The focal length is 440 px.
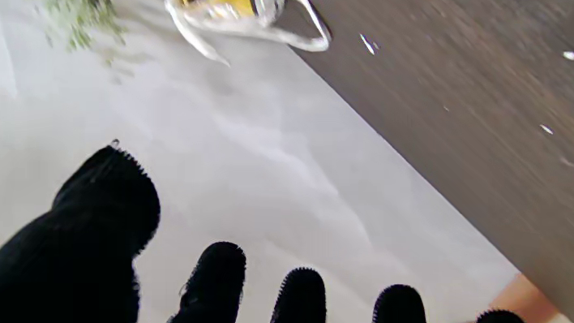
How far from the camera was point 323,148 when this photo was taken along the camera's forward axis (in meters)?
0.522

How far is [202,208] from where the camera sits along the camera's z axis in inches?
20.97

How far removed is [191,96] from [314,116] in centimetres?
15.4

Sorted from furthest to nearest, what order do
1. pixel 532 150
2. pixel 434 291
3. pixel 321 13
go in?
pixel 434 291, pixel 321 13, pixel 532 150

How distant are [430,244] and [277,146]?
0.205m

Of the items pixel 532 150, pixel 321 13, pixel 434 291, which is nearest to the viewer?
pixel 532 150

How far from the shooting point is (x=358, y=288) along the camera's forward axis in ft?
1.674

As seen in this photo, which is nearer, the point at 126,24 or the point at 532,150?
the point at 532,150

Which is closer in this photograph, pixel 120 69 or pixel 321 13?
pixel 321 13

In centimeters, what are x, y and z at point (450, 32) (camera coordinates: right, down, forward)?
(7.6, -6.0, 20.9)

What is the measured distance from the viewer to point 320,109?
52.7 cm

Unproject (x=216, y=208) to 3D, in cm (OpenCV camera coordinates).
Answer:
(-8.5, 5.7, 53.0)

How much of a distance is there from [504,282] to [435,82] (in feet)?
1.082

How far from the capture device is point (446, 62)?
9.49 inches

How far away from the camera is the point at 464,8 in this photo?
0.183 metres

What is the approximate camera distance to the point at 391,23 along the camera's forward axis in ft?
0.837

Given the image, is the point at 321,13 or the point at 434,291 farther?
the point at 434,291

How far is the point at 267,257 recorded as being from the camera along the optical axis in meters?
0.524

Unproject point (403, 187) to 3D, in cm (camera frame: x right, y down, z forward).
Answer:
(13.2, 2.9, 51.3)

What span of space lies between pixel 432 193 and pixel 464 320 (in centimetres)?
14.5

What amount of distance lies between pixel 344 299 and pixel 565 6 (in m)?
0.430

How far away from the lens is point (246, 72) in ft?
1.758

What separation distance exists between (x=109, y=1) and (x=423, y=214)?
0.471 m
